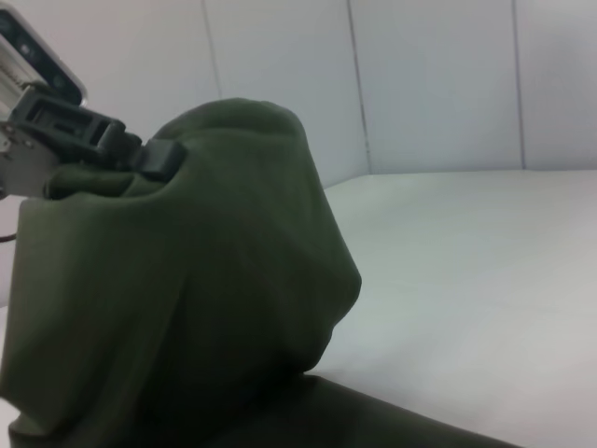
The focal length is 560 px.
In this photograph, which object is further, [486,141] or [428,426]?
[486,141]

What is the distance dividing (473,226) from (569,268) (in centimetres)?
21.1

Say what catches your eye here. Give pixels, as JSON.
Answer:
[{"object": "clamp", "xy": [90, 141]}]

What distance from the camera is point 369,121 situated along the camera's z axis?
1.267 metres

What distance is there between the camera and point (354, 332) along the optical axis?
20.74 inches

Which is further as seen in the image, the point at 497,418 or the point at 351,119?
the point at 351,119

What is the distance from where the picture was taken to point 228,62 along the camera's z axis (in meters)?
1.025

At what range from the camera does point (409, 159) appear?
4.026ft

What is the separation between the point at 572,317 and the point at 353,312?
0.200 meters

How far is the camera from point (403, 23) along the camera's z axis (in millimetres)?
1137

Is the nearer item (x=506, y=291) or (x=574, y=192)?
(x=506, y=291)

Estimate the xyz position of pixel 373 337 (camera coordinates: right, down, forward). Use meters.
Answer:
(0.062, 0.100, 0.509)

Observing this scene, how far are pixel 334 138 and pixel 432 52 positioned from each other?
26.5cm

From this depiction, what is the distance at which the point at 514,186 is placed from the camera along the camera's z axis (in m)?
0.969

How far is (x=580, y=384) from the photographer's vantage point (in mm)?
385

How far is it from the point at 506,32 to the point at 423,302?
0.649 metres

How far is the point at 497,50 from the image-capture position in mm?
1023

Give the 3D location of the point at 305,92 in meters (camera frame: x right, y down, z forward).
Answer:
(0.003, -0.273, 1.158)
